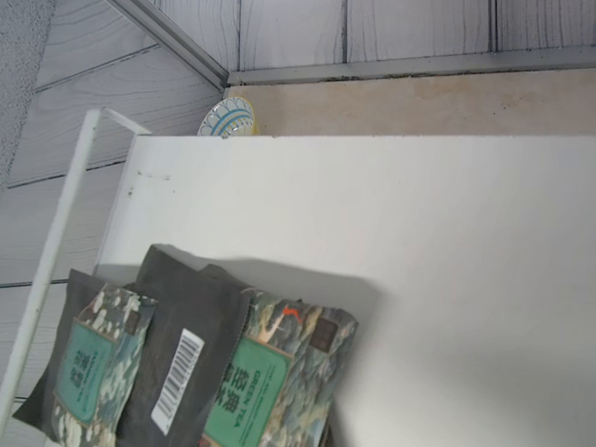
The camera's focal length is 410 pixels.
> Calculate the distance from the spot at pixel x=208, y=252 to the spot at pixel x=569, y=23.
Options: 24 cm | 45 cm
45 cm
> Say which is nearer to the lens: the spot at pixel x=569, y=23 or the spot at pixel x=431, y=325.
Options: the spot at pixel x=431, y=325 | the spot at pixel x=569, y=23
the spot at pixel x=431, y=325
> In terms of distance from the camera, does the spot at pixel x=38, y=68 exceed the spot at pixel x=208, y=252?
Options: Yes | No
Yes
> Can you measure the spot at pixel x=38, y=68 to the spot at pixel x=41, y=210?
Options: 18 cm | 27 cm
18 cm
